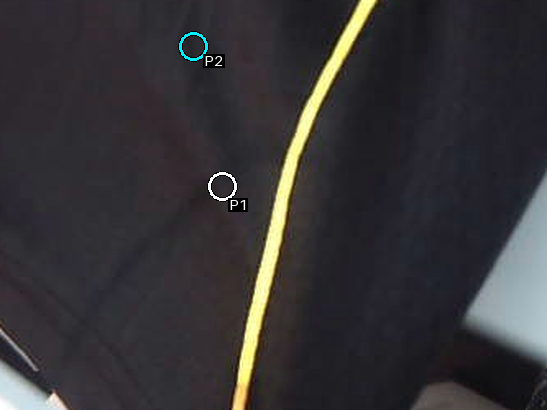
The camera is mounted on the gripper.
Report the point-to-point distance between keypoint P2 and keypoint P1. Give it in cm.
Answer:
4.3 cm
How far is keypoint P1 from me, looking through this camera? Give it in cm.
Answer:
21.4 cm
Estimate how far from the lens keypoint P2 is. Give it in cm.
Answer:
22.6 cm
